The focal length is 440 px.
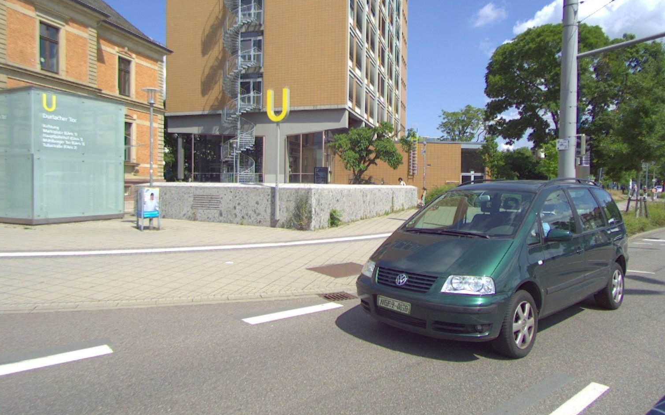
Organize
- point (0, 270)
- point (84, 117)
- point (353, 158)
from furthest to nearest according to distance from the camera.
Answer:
point (353, 158), point (84, 117), point (0, 270)

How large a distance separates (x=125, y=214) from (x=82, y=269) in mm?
10861

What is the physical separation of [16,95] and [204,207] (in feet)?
22.1

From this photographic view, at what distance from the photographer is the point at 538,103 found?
5399cm

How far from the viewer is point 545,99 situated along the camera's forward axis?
4967 centimetres

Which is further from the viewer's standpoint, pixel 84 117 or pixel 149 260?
pixel 84 117

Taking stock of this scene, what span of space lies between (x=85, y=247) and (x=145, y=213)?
10.6 feet

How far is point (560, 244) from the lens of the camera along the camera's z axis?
4.82 meters

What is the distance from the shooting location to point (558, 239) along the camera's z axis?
4.73 meters

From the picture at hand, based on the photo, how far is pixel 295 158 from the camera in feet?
148

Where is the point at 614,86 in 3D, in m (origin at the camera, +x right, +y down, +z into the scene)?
(27.14, -11.25, 42.93)

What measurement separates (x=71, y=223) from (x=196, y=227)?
4210 mm

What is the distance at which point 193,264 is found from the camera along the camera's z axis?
8.31m

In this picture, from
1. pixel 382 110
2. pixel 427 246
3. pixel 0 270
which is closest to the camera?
pixel 427 246

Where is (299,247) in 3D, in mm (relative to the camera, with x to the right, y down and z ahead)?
(-811, 937, 10693)

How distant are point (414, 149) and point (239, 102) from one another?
15.9 m

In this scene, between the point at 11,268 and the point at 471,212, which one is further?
the point at 11,268

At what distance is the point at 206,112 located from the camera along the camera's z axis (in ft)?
130

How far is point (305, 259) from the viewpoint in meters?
9.23

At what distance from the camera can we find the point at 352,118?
1634 inches

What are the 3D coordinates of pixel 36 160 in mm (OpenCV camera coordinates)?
(-9208, -1417, 13169)

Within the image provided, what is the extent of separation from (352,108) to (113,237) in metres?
29.8

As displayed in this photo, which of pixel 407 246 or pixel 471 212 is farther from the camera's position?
pixel 471 212
